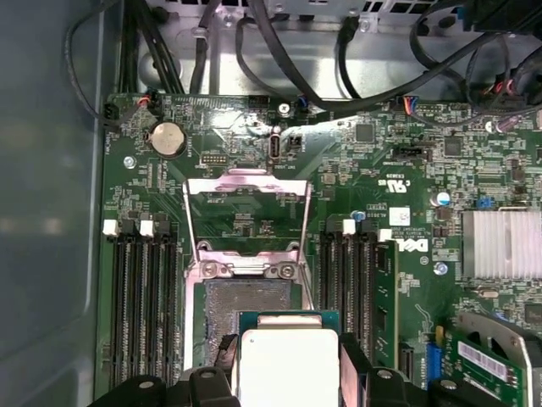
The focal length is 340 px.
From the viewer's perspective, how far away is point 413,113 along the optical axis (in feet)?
0.66

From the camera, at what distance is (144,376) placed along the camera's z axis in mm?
105

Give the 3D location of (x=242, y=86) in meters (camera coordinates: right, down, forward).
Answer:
(-0.019, -0.082, 0.228)

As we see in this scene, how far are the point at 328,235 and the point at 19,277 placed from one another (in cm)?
15.1

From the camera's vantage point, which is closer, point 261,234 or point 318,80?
point 261,234

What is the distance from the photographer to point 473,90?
227 mm

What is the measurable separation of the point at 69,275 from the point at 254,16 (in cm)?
15.8

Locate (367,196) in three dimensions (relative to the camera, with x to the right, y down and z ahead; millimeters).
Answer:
(62, -8, 214)

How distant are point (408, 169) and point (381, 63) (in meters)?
0.08

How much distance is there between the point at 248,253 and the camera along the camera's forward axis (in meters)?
0.21

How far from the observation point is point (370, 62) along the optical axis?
23.2cm

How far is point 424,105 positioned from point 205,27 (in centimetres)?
15.6

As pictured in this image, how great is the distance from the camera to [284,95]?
0.22 m

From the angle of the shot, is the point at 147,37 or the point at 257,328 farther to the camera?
the point at 147,37

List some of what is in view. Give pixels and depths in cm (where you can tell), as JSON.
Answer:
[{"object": "cpu", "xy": [287, 369], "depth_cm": 14.5}, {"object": "socket", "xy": [246, 305]}]

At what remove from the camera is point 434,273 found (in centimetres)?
21.2

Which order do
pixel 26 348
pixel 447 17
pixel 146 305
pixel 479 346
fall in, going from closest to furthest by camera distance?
1. pixel 26 348
2. pixel 479 346
3. pixel 146 305
4. pixel 447 17

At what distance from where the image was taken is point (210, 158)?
21.1cm
